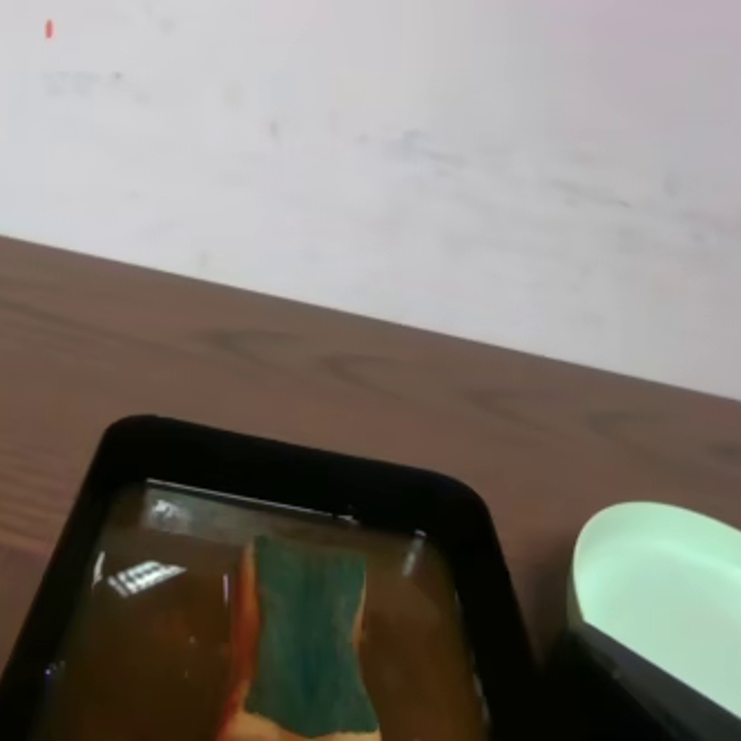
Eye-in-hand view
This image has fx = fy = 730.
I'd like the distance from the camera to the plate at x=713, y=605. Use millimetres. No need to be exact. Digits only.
350
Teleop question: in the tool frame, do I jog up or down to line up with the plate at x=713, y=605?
down
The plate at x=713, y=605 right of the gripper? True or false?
true
